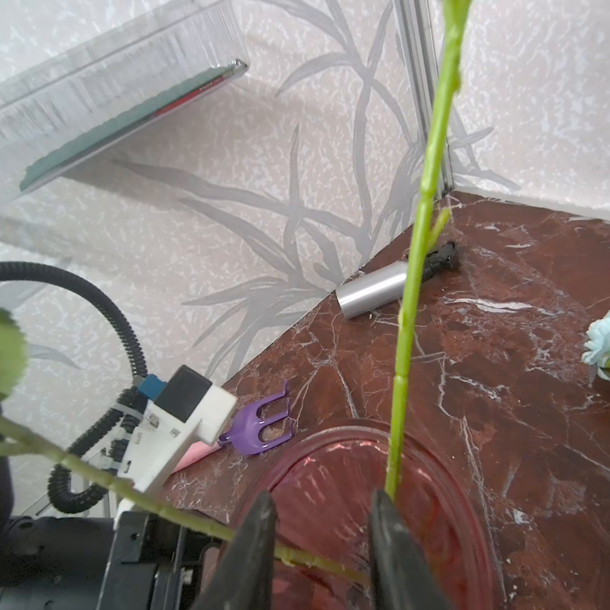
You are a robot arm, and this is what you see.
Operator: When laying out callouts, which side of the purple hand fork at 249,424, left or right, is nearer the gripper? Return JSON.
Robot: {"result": "right"}
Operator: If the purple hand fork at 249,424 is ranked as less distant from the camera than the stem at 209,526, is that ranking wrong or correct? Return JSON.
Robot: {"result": "wrong"}
